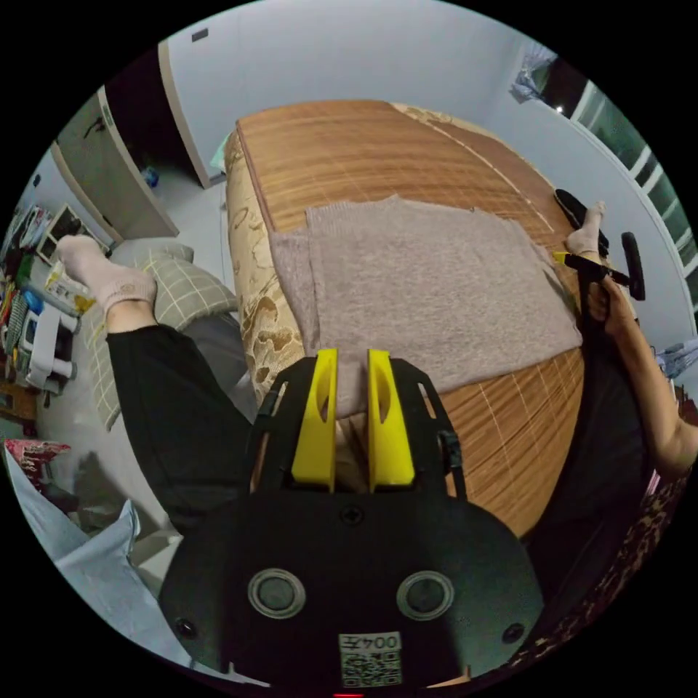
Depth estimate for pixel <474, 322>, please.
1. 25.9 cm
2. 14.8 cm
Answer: 1. 25.9 cm
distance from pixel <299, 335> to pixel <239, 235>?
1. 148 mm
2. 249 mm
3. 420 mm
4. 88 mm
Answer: 2. 249 mm
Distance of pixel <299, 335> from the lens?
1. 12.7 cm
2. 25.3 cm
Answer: 2. 25.3 cm
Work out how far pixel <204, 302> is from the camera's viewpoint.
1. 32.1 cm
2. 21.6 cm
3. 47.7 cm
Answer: 1. 32.1 cm
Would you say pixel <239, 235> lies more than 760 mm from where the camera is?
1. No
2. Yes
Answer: 1. No
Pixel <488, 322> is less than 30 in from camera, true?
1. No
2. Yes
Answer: 2. Yes
